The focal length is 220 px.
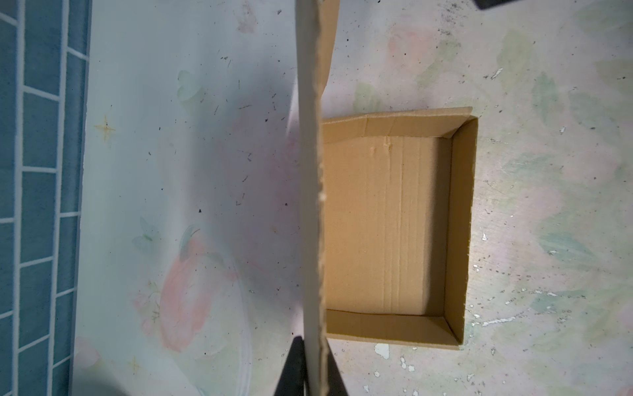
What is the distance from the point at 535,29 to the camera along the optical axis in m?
0.208

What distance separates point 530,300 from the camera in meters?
0.234

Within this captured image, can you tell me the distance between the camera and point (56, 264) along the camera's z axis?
0.350 metres

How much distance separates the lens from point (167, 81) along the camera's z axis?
0.933 feet

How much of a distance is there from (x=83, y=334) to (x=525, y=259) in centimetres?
62.6

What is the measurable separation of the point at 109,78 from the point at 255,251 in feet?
0.967

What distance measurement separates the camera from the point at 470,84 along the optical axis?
8.73 inches

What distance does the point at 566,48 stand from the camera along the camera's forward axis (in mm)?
205

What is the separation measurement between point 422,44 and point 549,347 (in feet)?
1.066

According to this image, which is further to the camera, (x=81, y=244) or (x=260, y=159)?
(x=81, y=244)

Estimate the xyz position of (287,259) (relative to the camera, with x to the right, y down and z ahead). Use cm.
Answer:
(-2.5, 5.1, 28.1)

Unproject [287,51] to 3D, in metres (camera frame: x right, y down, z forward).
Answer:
(-0.023, -0.175, 0.253)

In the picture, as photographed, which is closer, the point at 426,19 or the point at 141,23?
the point at 426,19

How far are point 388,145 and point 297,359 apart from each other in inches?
8.60

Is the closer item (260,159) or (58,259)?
(260,159)

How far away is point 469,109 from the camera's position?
0.200 meters

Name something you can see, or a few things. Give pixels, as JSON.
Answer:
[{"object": "lid", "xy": [310, 172]}]

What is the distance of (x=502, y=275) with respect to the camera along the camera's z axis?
0.236 m
